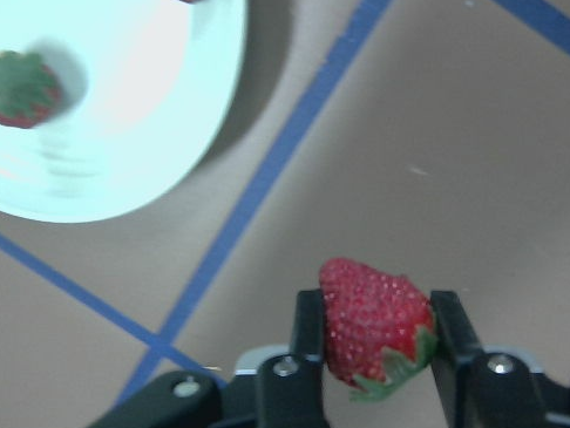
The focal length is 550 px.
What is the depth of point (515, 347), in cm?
24.4
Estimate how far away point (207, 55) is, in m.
0.206
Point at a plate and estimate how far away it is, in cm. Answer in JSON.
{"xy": [146, 62], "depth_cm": 22.1}
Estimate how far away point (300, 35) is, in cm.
21.0
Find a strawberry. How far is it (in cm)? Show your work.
Pixel: (380, 338)
Endpoints: (374, 269), (384, 398)
Size in pixels = sqrt((384 - 374)^2 + (398 - 269)^2) = 129 px
Actual size: about 3.2 cm
Distance from the camera = focal length * actual size / size in pixels = 550 * 3.2 / 129 = 13.6 cm
